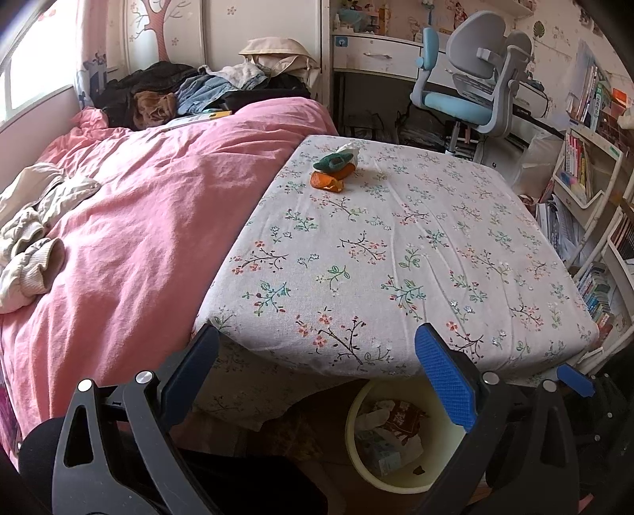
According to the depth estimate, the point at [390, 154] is 18.5 inches from the camera.
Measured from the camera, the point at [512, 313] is 7.8 inches away.
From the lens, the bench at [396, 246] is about 10.7 inches away.
